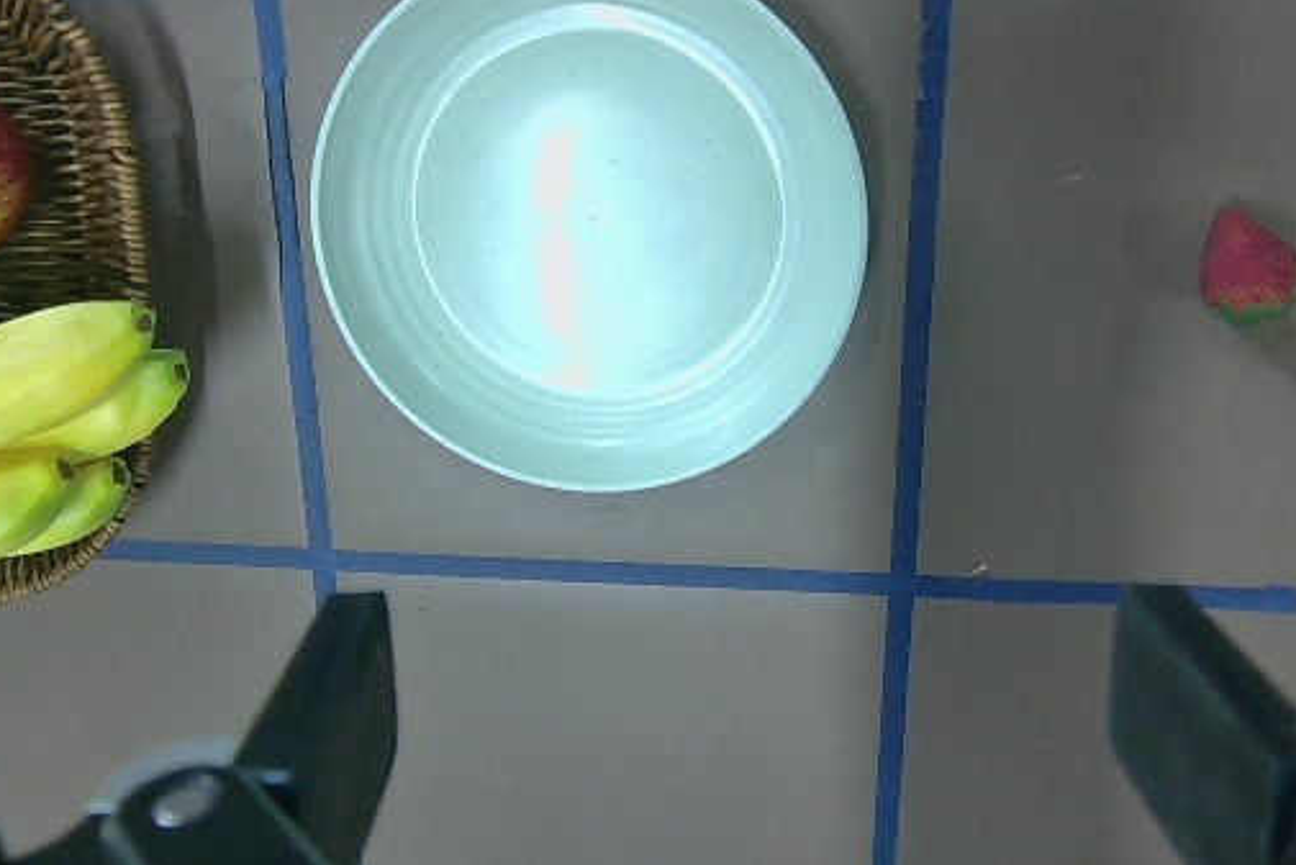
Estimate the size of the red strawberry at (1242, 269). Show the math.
Physical size ≈ 3.2 cm
Opposite edges: (1208, 244), (1288, 304)
Size in the image = sqrt((1288 - 1208)^2 + (304 - 244)^2) = 100 px
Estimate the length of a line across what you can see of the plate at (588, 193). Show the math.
Physical size ≈ 19.7 cm
Opposite edges: (311, 215), (866, 215)
Size in the image = 866 - 311 = 555 px
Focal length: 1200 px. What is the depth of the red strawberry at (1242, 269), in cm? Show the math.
Distance = focal length * physical size / size in the image = 1200 * 3.2 / 100 = 38.4 cm
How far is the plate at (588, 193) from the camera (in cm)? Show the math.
Distance = focal length * physical size / size in the image = 1200 * 19.7 / 555 = 42.6 cm
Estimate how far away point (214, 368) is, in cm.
47.9
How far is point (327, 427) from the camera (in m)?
0.481
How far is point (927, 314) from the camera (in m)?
0.441
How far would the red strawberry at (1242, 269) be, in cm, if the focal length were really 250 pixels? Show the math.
Distance = focal length * physical size / size in the image = 250 * 3.2 / 100 = 8.0 cm
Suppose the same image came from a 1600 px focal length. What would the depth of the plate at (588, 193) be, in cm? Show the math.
Distance = focal length * physical size / size in the image = 1600 * 19.7 / 555 = 56.8 cm
